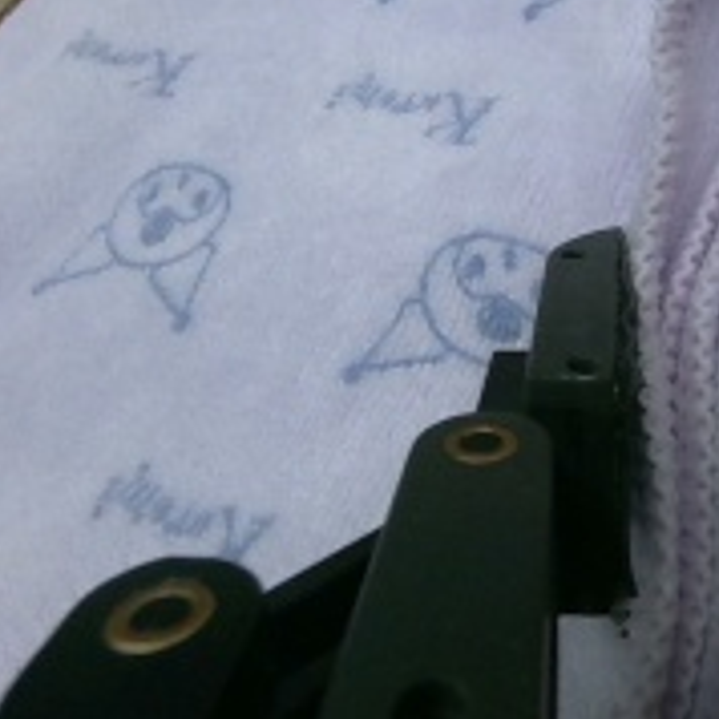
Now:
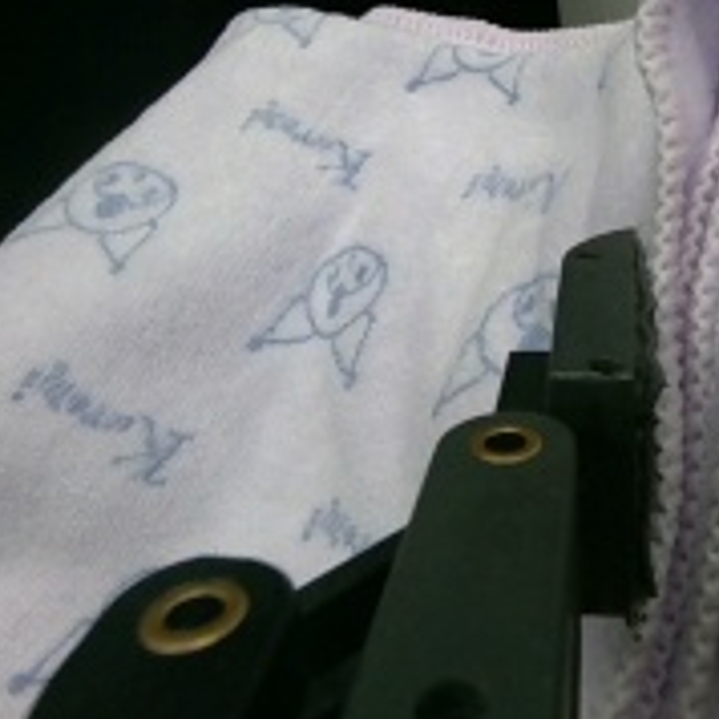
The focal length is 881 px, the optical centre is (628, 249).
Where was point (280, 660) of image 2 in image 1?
on the gripper
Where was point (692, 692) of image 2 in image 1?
moved
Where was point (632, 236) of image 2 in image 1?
moved
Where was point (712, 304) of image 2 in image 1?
moved
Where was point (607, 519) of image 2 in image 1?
on the gripper
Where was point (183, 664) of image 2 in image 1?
on the gripper
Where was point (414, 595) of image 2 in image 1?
on the gripper
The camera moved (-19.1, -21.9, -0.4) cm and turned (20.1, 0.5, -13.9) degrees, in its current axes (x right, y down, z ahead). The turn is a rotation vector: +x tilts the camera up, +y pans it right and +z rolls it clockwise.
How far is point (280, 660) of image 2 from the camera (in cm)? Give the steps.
Match in image 1: it moves with the camera, so can't triangulate
Depth ≈ 5.6 cm
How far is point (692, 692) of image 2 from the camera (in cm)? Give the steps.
Match in image 1: it moved, so can't triangulate
Depth ≈ 8.4 cm
